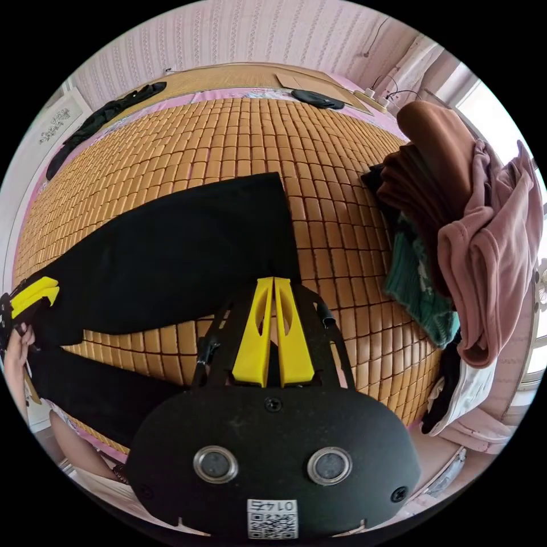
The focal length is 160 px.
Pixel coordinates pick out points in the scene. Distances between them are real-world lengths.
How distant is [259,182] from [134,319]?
0.227 m

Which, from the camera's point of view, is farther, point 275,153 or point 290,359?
point 275,153

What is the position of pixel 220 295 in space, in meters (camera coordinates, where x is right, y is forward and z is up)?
(-0.055, 0.157, -0.018)

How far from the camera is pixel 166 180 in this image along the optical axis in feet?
0.575

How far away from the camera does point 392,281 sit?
16.3 centimetres

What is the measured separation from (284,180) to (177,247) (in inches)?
6.49

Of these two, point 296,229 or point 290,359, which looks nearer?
point 290,359

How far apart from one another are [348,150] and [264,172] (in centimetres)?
19.7

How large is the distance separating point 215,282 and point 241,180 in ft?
0.453

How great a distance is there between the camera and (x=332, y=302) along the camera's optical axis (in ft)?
0.569

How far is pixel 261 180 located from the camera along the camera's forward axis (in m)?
0.188

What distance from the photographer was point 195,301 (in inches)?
5.96

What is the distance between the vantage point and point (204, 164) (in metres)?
0.188

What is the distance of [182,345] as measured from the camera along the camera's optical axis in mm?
143

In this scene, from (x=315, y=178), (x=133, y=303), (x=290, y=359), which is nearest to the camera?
(x=290, y=359)

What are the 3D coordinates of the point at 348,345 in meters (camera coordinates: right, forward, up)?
(0.088, 0.167, -0.080)

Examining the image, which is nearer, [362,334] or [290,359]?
[290,359]

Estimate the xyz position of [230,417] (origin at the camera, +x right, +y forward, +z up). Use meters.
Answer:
(-0.014, 0.038, -0.045)

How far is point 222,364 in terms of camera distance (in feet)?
0.199

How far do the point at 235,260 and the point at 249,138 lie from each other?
0.225 meters

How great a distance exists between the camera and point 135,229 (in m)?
0.153

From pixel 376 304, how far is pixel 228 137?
13.83 inches

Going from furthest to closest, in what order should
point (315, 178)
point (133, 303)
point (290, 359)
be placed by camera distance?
1. point (315, 178)
2. point (133, 303)
3. point (290, 359)
